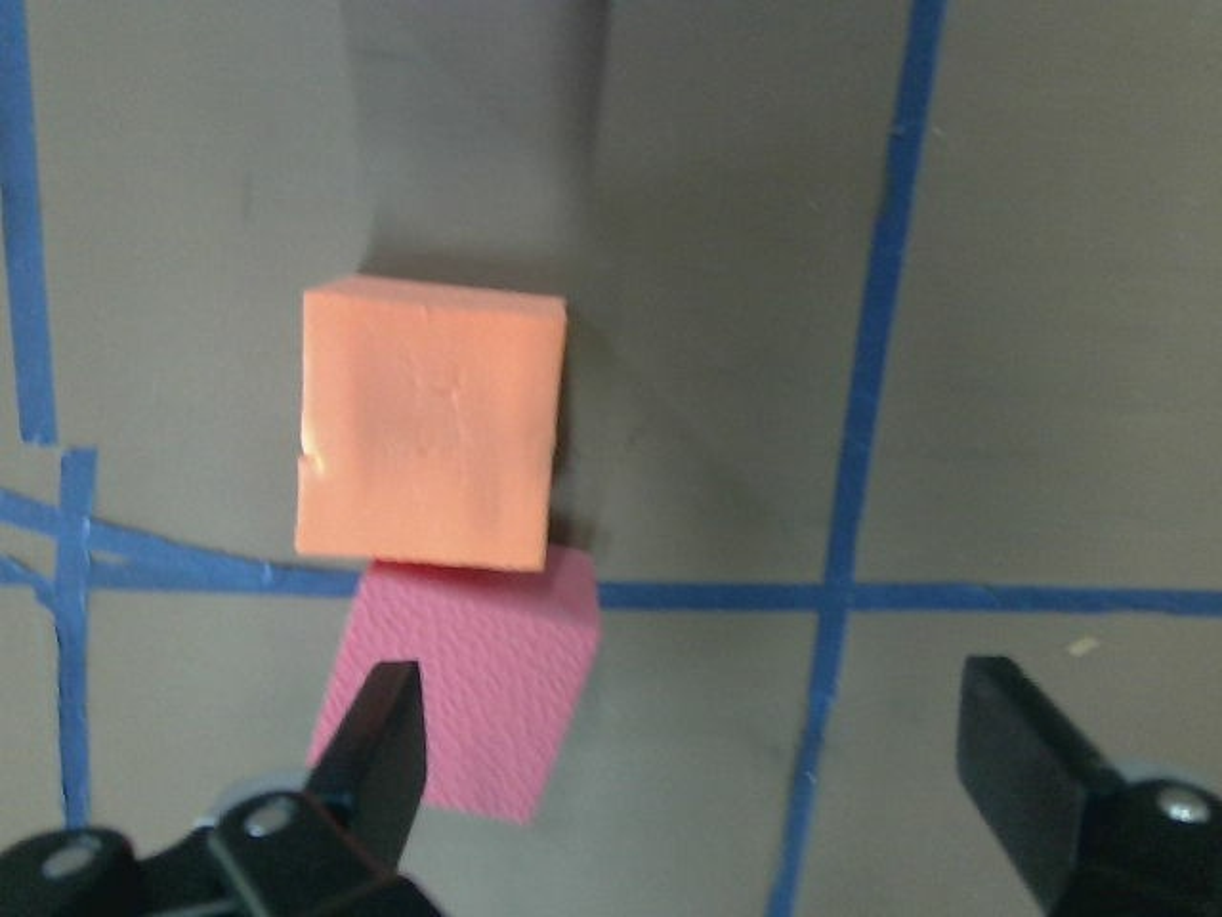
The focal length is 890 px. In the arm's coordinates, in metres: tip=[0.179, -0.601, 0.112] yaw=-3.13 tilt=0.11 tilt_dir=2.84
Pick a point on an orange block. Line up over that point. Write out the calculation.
Orange block: pixel (430, 392)
Going straight down, the gripper lands at: (634, 492)
Gap right in the picture ≈ -0.051 m
Gap up in the picture ≈ 0.042 m
Picture right, in the arm's axes = (cos(yaw), sin(yaw)) = (cos(-3.13), sin(-3.13)) = (-1.000, -0.012)
Picture up, in the arm's axes = (-sin(yaw), cos(yaw)) = (0.012, -1.000)
Move = gap right * picture right + gap up * picture up = -0.051 * (-1.000, -0.012) + 0.042 * (0.012, -1.000) = (0.052, -0.041) m
Goal = tip + move = (0.179, -0.601) + (0.052, -0.041) = (0.231, -0.642) m
Distance to move = sqrt(0.052^2 + (-0.041)^2) = 0.066 m
Lined up to begin with (within 0.02 m)? 0.066 >= 0.02, so no
